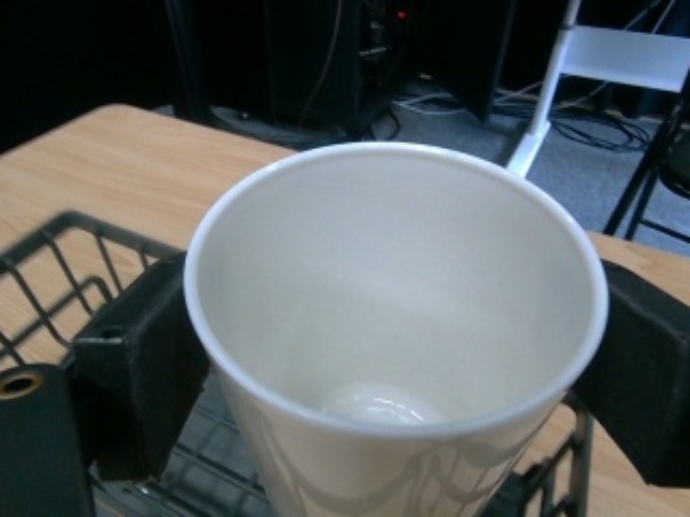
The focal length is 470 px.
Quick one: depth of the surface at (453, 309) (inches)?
approximately 4.9 in
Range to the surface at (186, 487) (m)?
approximately 0.199 m
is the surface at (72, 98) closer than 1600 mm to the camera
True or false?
true
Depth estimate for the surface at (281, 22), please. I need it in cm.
approximately 127.4 cm
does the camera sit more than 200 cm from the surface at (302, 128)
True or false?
false
